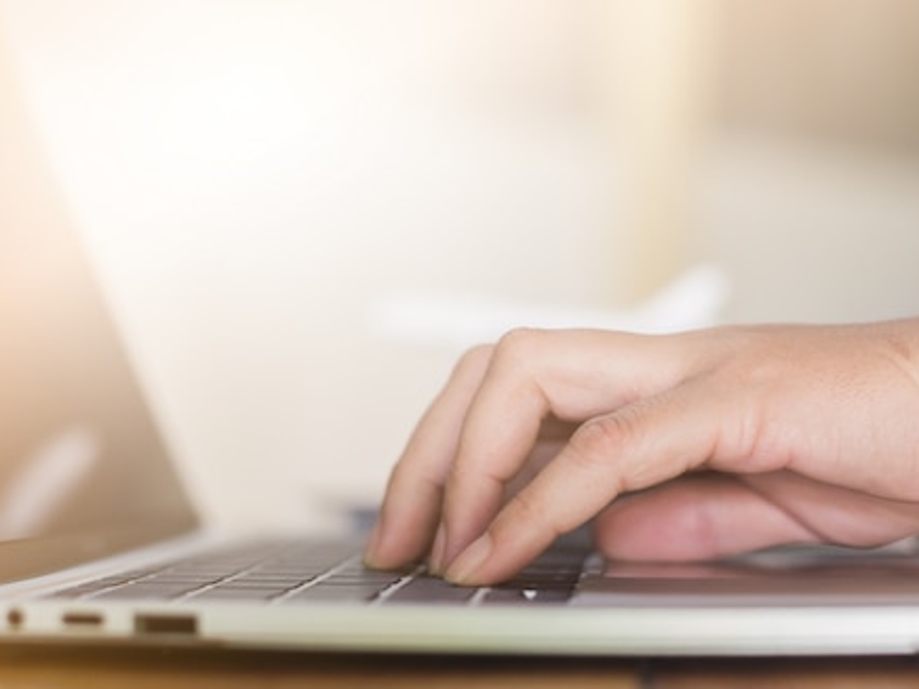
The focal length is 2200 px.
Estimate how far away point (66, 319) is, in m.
0.58
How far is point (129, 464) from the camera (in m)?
0.62
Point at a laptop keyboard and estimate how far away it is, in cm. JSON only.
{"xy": [323, 580], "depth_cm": 42.3}
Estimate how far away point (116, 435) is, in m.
0.61
